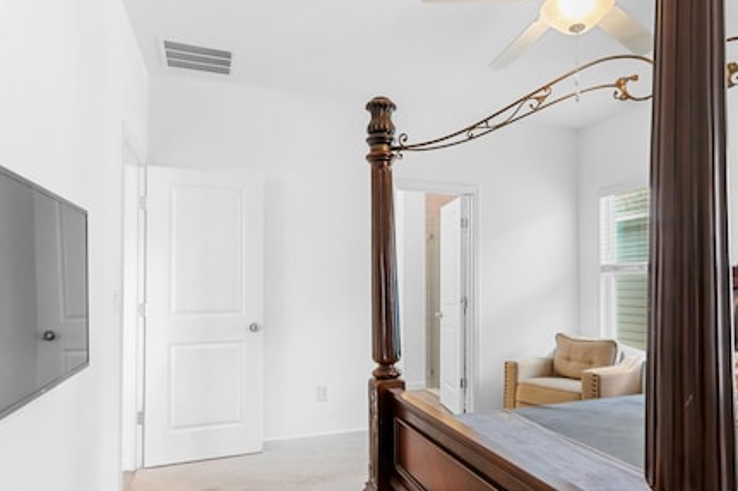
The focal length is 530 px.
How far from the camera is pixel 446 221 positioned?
5.24 metres

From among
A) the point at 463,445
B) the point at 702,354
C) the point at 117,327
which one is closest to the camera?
the point at 702,354

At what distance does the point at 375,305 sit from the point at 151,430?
1.92 m

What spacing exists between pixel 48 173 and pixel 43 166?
5 cm

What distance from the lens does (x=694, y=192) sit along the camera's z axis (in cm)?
88

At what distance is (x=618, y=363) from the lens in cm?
387

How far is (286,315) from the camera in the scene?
4.12m

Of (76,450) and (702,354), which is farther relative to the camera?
(76,450)

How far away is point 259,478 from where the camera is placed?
11.0 ft

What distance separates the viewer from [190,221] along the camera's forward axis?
12.6 ft

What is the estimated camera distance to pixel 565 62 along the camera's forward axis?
348 cm

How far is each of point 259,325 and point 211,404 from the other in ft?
2.04

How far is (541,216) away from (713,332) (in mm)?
4104

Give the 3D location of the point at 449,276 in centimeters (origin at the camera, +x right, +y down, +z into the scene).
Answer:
(79, 30, 507)

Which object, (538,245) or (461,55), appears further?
(538,245)

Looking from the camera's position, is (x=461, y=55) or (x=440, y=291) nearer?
(x=461, y=55)

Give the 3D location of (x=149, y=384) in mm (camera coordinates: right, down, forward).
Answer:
(-1436, 935, 3708)

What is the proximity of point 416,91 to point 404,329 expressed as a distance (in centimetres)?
270

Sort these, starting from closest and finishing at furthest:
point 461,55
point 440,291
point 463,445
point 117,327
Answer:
point 463,445, point 117,327, point 461,55, point 440,291

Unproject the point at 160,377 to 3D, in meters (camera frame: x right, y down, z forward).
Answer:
(-1.37, 0.89, 3.72)

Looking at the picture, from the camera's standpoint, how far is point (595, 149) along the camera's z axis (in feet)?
15.5

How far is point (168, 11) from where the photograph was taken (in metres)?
3.10

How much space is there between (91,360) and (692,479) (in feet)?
7.43
